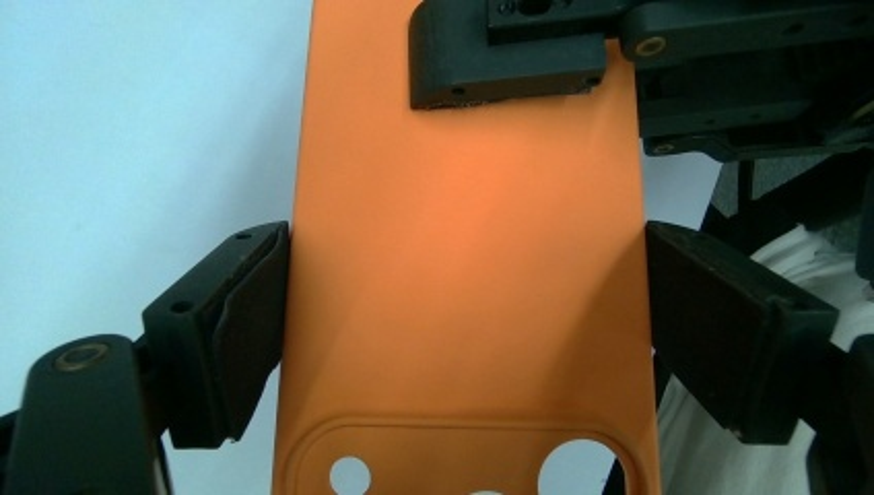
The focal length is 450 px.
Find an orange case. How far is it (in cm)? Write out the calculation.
Location: (464, 359)
Opposite edges: (293, 247), (644, 247)
Apparent span = 644 - 293 = 351 px
Physical span: about 6.9 cm
Distance from the camera = focal length * physical span / apparent span = 450 * 6.9 / 351 = 8.8 cm
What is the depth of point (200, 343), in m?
0.062
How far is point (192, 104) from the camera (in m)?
0.205
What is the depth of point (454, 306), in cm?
8.5
